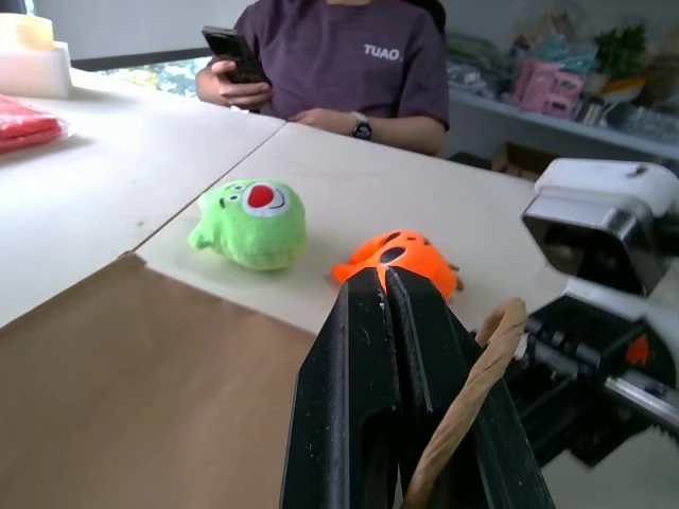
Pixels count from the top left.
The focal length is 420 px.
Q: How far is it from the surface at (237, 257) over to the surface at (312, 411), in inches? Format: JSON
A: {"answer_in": 10.3}
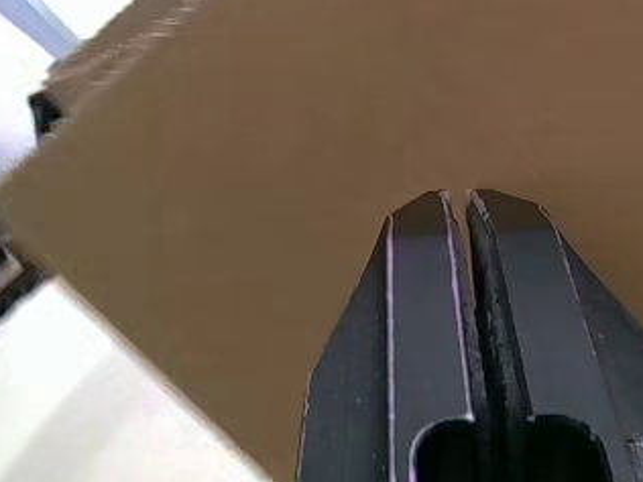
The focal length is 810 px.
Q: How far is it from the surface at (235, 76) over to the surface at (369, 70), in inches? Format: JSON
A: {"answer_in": 0.6}
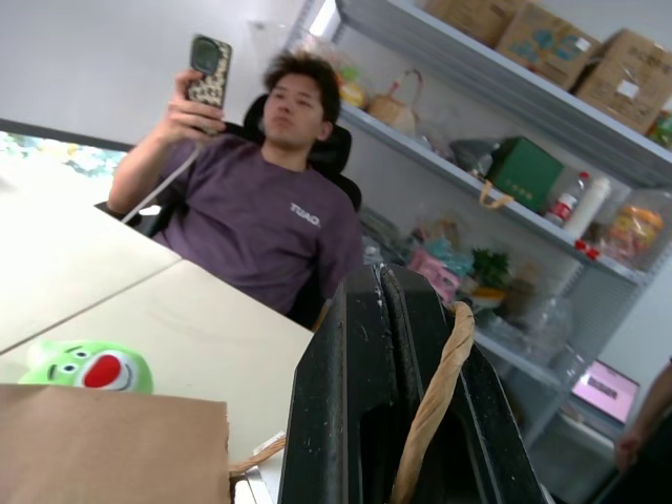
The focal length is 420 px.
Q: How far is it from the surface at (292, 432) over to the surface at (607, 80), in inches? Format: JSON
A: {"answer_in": 69.9}
